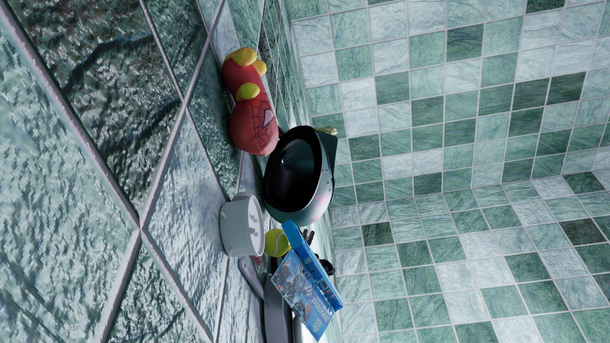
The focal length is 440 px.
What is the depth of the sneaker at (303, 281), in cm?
116.7
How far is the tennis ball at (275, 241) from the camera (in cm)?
101.3
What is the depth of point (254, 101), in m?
0.84
